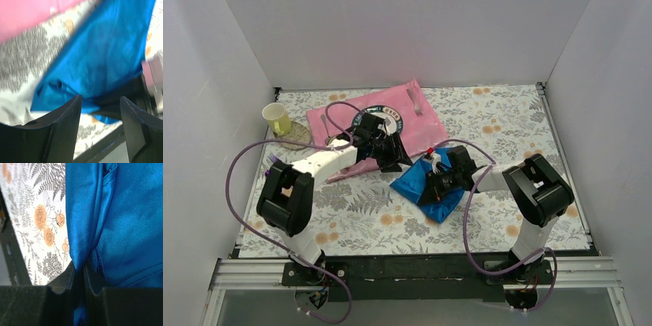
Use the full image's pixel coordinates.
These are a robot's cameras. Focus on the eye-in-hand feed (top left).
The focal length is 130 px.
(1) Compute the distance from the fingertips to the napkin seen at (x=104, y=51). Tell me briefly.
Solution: Looks like 11.2 centimetres.
